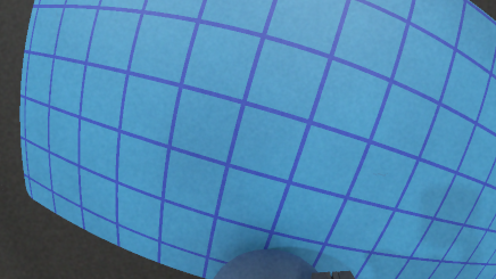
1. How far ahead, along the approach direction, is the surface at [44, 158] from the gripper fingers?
5.6 centimeters.
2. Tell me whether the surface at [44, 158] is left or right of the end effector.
Left.
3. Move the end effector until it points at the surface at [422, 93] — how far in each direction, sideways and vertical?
Right: 5.9 centimeters / up: 6.3 centimeters.
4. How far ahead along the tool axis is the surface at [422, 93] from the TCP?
5.6 centimeters.
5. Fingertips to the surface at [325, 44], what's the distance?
10.2 centimeters.
